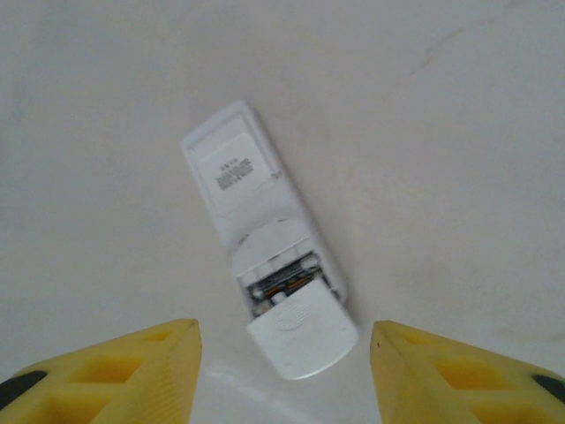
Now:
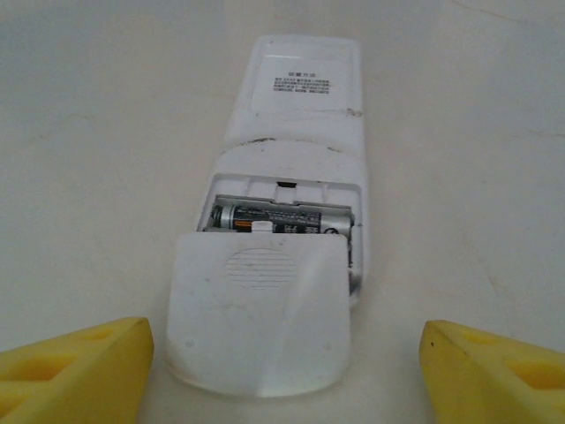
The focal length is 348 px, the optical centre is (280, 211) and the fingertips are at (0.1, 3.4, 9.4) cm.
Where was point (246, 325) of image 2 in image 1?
[303, 344]
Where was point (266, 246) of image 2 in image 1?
[287, 304]
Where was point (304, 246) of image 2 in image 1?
[305, 295]
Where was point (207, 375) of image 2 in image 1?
[302, 372]
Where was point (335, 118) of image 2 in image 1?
[269, 189]
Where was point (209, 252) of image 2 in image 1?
[266, 324]
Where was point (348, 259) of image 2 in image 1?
[327, 285]
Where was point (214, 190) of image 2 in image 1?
[242, 285]
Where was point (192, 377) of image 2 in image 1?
[296, 376]
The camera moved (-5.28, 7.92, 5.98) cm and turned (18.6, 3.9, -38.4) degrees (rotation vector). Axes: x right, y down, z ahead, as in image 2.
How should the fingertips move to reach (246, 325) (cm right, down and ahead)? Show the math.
In image 1: (303, 344)
Lens distortion: small
Without the rotation = (303, 344) rotated by (-18.6, -3.9, 38.4) degrees = (135, 463)
Disparity in y = 463 − 325 = 138 px
Pixels from centre = 463 − 211 = 252 px
Depth = (focal length × move down − pixels from centre × move ahead) / disparity = (348 × 7.92 − 252 × 5.98) / 138 = (2756.16 − 1506.96) / 138 = 1249.2 / 138 = 9.1 cm
Right of the camera = (x − centre x) × depth / focal length = (246 − 280) × 9.1 / 348 = -0.9 cm
Down from the camera = (y − centre y) × depth / focal length = (325 − 211) × 9.1 / 348 = 3.0 cm
Offset = (right, down, depth) − fingertips = (-0.9, 3.0, 9.1) − (0.1, 3.4, 9.4) = (-1.0, -0.4, -0.3) cm
Would the fingertips close on that exact spot? yes
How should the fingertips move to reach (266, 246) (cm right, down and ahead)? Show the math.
In image 1: (287, 304)
Lens distortion: small
Without the rotation = (287, 304) rotated by (-18.6, -3.9, 38.4) degrees = (155, 406)
Disparity in y = 406 − 246 = 160 px
Pixels from centre = 406 − 211 = 195 px
Depth = (focal length × move down − pixels from centre × move ahead) / disparity = (348 × 7.92 − 195 × 5.98) / 160 = (2756.16 − 1166.1) / 160 = 1590.06 / 160 = 9.9 cm
Right of the camera = (x − centre x) × depth / focal length = (266 − 280) × 9.9 / 348 = -0.4 cm
Down from the camera = (y − centre y) × depth / focal length = (246 − 211) × 9.9 / 348 = 1.0 cm
Offset = (right, down, depth) − fingertips = (-0.4, 1.0, 9.9) − (0.1, 3.4, 9.4) = (-0.5, -2.4, 0.5) cm
Would the fingertips close on that exact spot? no
